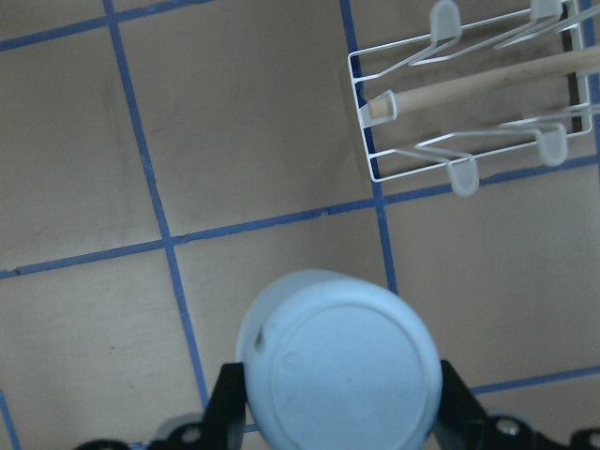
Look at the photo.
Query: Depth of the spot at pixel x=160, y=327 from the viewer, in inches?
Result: 20.0 inches
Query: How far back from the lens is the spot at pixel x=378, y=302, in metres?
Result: 0.138 metres
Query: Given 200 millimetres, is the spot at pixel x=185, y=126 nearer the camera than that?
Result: no
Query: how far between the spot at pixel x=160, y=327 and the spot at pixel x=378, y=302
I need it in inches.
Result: 16.7 inches
